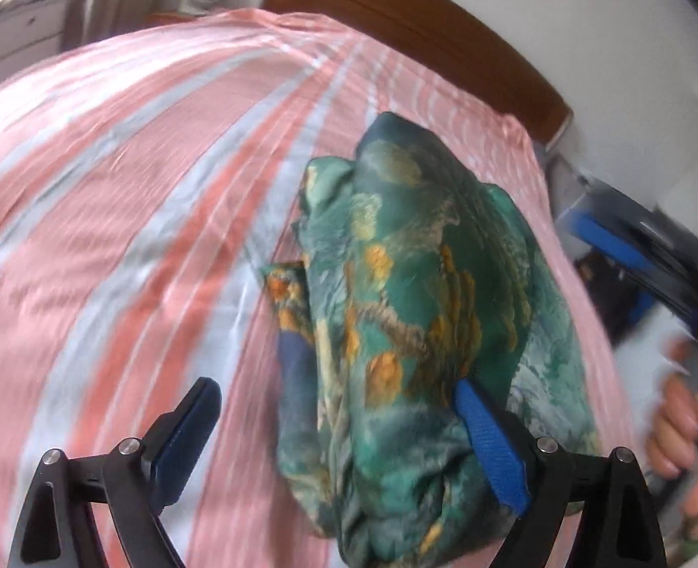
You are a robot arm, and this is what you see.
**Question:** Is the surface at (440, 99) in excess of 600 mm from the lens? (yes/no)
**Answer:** yes

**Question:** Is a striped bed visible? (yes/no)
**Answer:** yes

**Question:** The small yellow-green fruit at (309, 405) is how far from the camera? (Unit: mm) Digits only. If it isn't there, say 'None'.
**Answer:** None

